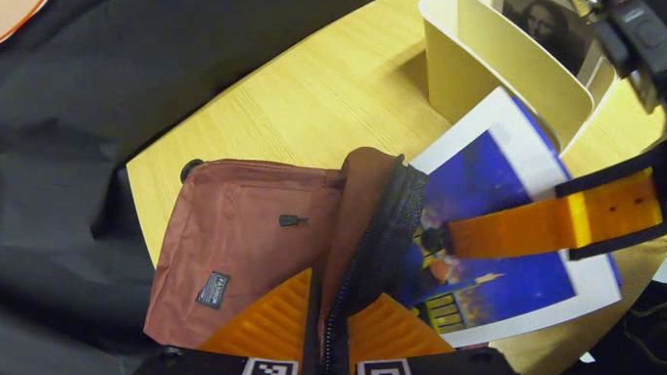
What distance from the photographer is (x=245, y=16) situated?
0.429 meters

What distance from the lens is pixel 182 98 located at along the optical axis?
0.525m

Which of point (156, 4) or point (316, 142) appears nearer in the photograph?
point (156, 4)

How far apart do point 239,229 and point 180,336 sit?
0.169 metres

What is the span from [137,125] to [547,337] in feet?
2.591

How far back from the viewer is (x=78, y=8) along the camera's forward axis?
247 mm

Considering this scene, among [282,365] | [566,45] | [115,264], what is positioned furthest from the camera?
[115,264]

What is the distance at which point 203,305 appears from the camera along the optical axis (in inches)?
12.87

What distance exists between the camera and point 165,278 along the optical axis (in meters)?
0.334

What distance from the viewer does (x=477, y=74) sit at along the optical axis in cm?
30.3

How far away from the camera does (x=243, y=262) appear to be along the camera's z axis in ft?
1.160

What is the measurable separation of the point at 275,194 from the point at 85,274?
450 millimetres

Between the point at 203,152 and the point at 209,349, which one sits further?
the point at 203,152

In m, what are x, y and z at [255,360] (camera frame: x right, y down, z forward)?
(-0.020, 0.055, 0.072)

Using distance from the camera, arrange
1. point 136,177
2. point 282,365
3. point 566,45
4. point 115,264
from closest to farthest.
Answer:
point 282,365 < point 566,45 < point 115,264 < point 136,177

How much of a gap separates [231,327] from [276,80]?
56.3cm

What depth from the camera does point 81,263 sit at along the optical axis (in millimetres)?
437

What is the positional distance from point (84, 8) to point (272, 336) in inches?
18.83

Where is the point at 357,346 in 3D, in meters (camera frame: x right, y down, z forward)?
(0.008, 0.058, 0.089)

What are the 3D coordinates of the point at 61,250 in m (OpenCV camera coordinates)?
(-0.501, 0.157, 0.412)

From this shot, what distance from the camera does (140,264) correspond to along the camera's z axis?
517 millimetres

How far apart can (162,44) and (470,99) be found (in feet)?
1.518
